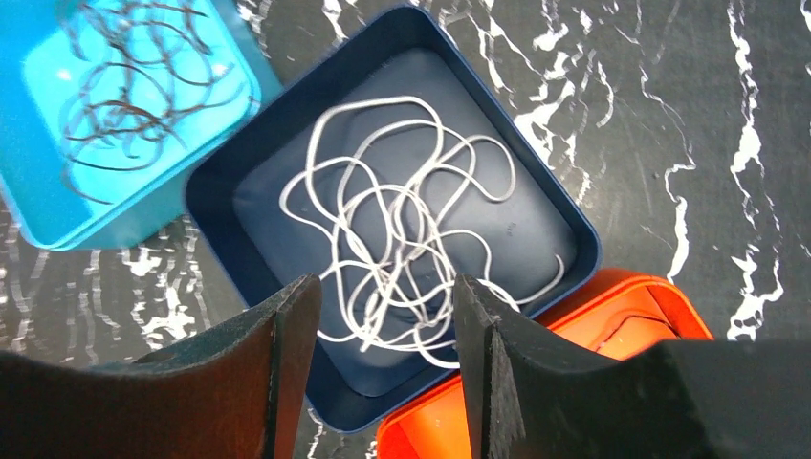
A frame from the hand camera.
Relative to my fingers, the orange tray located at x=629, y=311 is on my right.
